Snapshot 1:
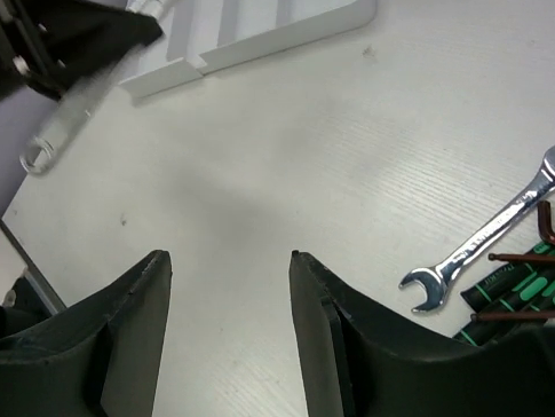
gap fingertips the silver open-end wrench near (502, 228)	27.4 centimeters
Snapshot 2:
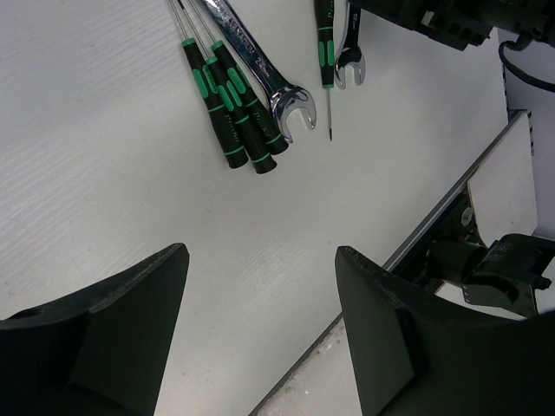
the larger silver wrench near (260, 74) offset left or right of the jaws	Left by 0.6 centimeters
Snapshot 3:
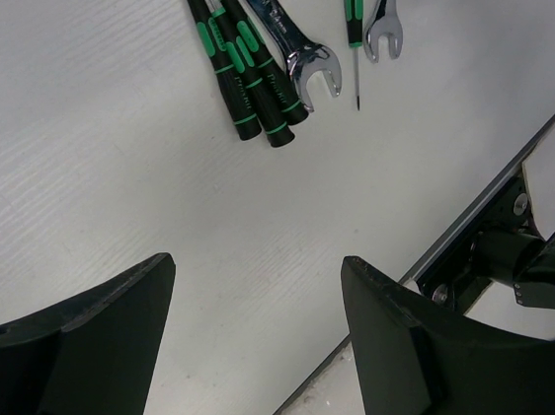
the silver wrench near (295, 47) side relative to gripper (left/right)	Right
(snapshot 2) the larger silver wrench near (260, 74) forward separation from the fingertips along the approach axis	17.5 centimeters
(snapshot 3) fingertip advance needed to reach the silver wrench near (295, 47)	18.5 centimeters
